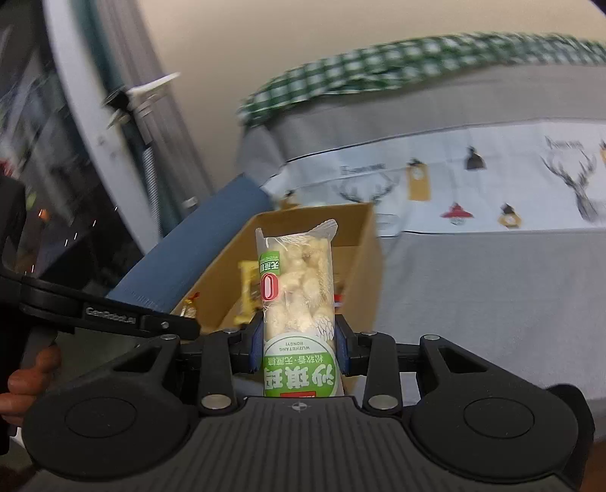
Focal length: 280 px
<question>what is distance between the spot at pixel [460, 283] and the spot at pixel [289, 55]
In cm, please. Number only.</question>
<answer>89.2</answer>
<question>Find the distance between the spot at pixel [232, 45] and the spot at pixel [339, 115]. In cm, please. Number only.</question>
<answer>54.9</answer>
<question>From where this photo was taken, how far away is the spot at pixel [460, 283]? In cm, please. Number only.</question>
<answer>44.5</answer>
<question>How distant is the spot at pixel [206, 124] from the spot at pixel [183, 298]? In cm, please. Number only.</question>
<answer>89.8</answer>
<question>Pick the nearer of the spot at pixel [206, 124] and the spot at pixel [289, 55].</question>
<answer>spot at pixel [289, 55]</answer>
